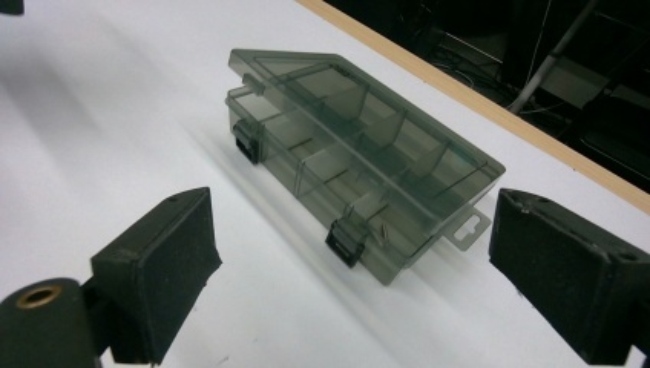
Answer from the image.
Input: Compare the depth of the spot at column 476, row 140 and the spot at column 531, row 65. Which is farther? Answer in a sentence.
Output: It's the spot at column 531, row 65.
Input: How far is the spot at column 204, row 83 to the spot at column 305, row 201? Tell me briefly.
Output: 19 centimeters
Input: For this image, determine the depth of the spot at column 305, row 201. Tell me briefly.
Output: Roughly 25 centimeters from the viewpoint.
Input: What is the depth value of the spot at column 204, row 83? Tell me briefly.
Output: Maybe 35 centimeters.
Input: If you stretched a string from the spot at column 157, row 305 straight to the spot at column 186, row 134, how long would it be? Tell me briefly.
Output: 25 centimeters or so.
